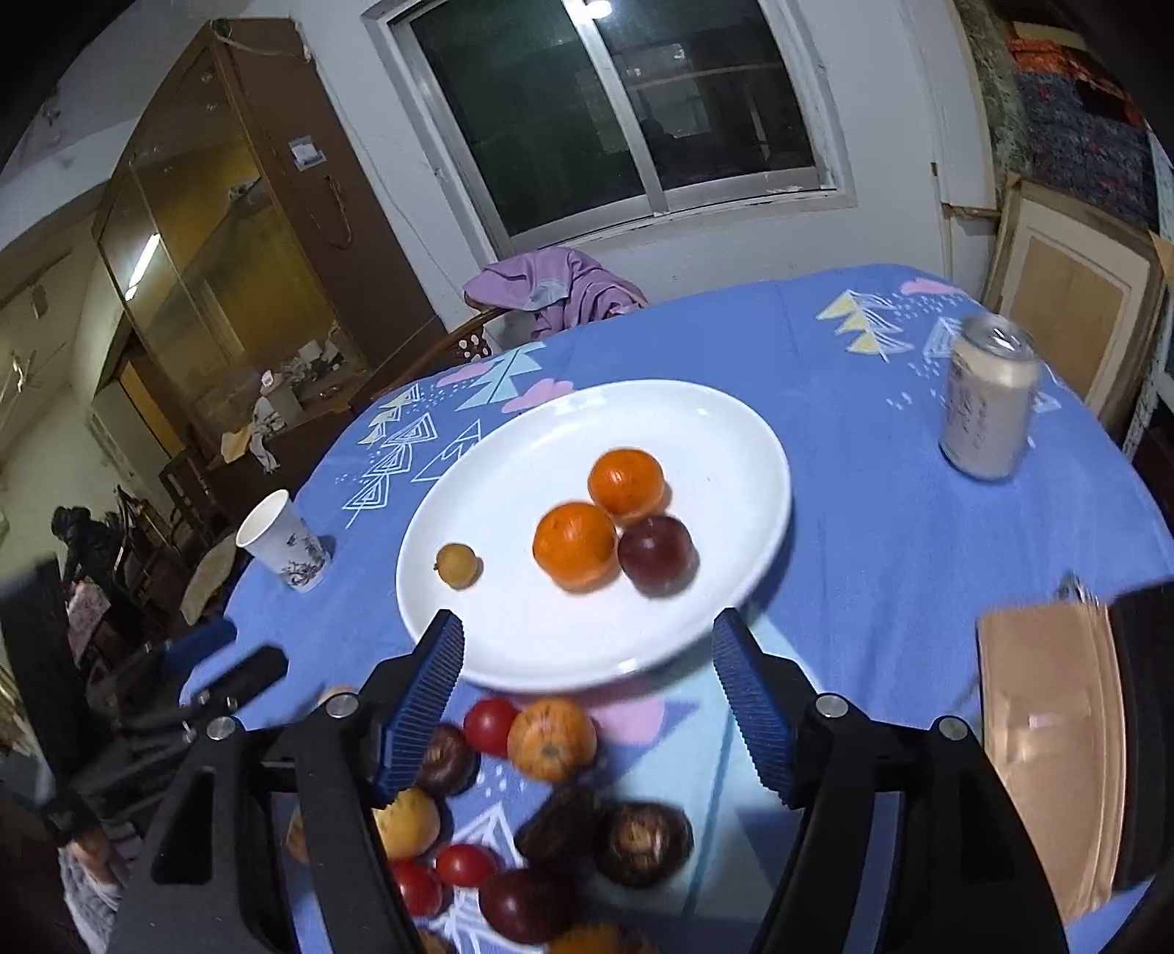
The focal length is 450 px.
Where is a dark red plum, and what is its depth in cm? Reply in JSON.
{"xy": [657, 555], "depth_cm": 21.8}
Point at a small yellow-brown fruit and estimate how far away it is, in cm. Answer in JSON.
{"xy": [457, 566], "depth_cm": 27.9}
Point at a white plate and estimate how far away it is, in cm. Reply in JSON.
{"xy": [705, 434], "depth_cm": 30.8}
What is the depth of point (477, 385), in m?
0.546
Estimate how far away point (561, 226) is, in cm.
127.3
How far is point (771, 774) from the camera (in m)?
0.070
